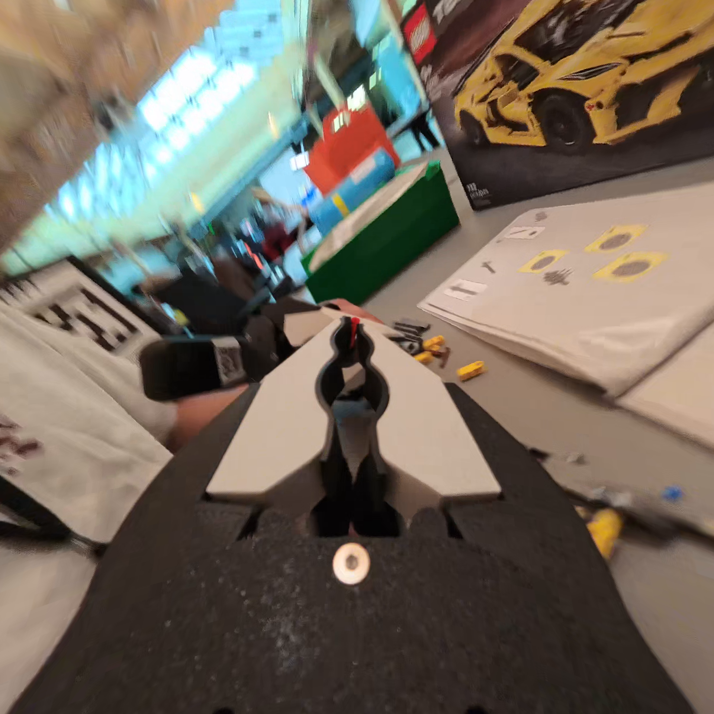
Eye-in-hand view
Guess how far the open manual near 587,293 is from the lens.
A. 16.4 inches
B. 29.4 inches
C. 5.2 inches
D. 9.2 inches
D.
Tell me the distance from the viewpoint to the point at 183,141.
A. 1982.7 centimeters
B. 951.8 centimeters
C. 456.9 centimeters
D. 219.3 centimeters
C.
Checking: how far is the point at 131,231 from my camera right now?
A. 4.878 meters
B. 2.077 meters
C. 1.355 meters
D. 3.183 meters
A.
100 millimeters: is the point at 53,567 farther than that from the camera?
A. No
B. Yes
B.
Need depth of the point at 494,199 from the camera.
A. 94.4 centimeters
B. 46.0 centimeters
B.
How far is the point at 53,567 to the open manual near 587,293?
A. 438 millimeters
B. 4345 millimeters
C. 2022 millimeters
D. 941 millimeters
A.
